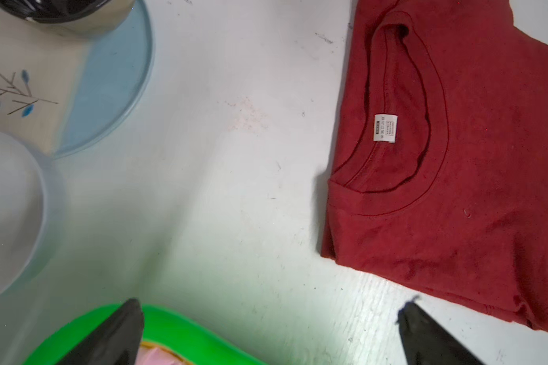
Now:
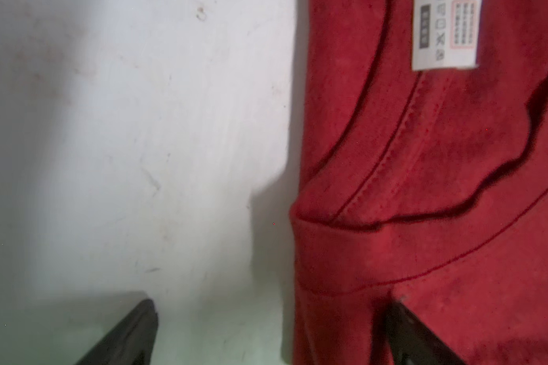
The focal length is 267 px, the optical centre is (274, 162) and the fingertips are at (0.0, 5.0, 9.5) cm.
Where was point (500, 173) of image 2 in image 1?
[405, 180]
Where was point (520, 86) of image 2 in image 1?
[412, 151]
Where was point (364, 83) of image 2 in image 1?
[357, 142]
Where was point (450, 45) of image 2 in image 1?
[385, 134]
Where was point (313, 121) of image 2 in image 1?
[338, 153]
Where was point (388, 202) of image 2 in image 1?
[363, 184]
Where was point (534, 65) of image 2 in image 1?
[418, 145]
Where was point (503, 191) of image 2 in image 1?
[406, 188]
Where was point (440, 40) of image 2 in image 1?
[382, 132]
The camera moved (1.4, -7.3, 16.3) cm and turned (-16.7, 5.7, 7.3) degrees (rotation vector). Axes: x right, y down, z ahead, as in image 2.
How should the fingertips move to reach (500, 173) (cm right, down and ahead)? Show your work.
Same point in image 1: (405, 180)
Lens distortion: small
Corrected for the turn = (405, 180) rotated by (16.7, -5.7, -7.3) degrees = (373, 87)
Parallax in x = 373 − 500 = -127 px
Pixels from centre = 373 − 274 = 99 px
Depth = (focal length × move right − pixels from centre × move ahead) ÷ parallax = (267 × 1.4 − 99 × 16.3) ÷ (-127) = (373.8 − 1613.7) ÷ (-127) = -1239.9 ÷ (-127) = 9.8 cm
Right of the camera = (x − centre x) × depth ÷ focal length = (500 − 274) × 9.8 ÷ 267 = 8.3 cm
Down from the camera = (y − centre y) × depth ÷ focal length = (173 − 162) × 9.8 ÷ 267 = 0.4 cm
Offset = (right, down, depth) − fingertips = (8.3, 0.4, 9.8) − (0.0, 5.0, 9.5) = (8.3, -4.6, 0.3) cm
Between the fingers? no
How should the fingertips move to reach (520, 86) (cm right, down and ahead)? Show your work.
Same point in image 1: (412, 151)
Lens distortion: small
Corrected for the turn = (412, 151) rotated by (16.7, -5.7, -7.3) degrees = (380, 56)
Parallax in x = 380 − 520 = -140 px
Pixels from centre = 380 − 274 = 106 px
Depth = (focal length × move right − pixels from centre × move ahead) ÷ parallax = (267 × 1.4 − 106 × 16.3) ÷ (-140) = (373.8 − 1727.8) ÷ (-140) = -1354 ÷ (-140) = 9.7 cm
Right of the camera ≈ 9.0 cm
Down from the camera ≈ -2.6 cm
Offset = (right, down, depth) − fingertips = (9.0, -2.6, 9.7) − (0.0, 5.0, 9.5) = (9.0, -7.6, 0.2) cm
Between the fingers? no
